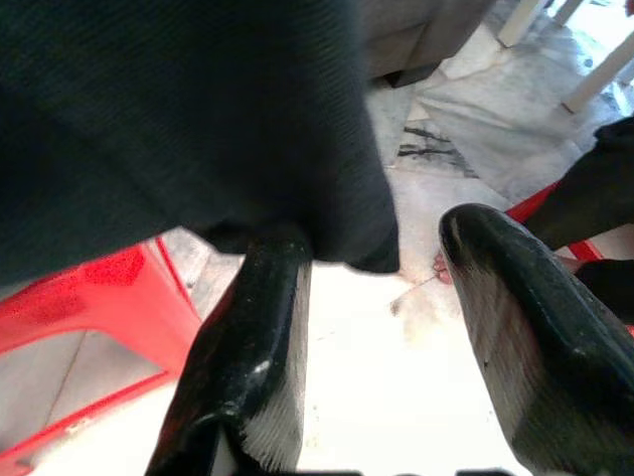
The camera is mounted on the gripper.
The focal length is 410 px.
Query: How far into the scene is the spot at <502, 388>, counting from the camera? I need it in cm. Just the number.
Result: 7.3
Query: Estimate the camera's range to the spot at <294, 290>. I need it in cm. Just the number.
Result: 6.9
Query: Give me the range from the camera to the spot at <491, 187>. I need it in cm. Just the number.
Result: 89.8
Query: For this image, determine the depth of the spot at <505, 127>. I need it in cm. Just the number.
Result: 98.4
